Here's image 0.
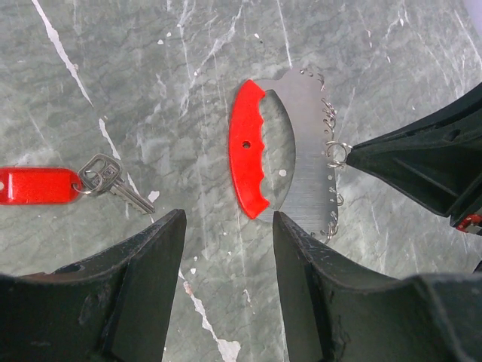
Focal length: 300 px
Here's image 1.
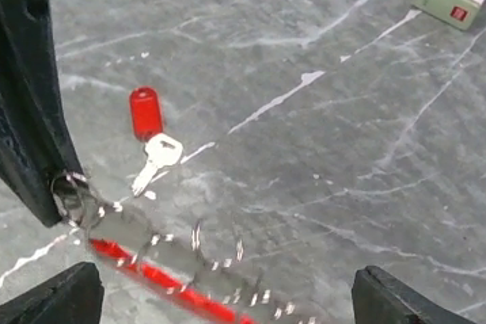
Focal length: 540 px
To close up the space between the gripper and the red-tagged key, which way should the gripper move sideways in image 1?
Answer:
left
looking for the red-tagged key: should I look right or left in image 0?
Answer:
left
